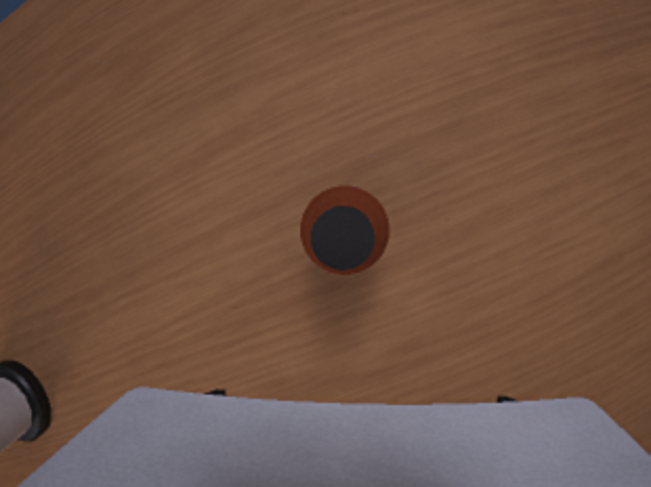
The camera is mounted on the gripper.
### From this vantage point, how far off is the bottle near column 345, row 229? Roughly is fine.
About 20 cm from the camera.

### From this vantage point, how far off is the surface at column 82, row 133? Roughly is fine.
About 34 cm from the camera.

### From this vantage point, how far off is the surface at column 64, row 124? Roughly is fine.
About 34 cm from the camera.

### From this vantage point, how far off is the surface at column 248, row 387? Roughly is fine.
About 36 cm from the camera.

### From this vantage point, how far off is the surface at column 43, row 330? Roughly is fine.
About 37 cm from the camera.

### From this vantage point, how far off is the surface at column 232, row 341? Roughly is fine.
About 35 cm from the camera.

